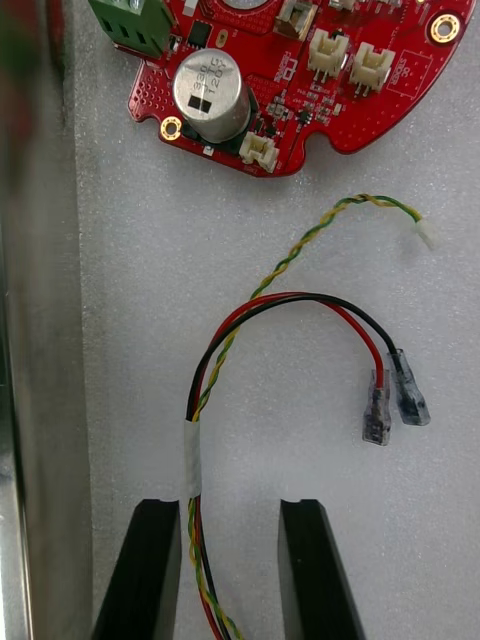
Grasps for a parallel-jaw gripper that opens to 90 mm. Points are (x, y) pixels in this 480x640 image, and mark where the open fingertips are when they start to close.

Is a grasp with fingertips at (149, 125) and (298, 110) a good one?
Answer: Yes

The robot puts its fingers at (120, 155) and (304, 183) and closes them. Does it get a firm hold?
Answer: No

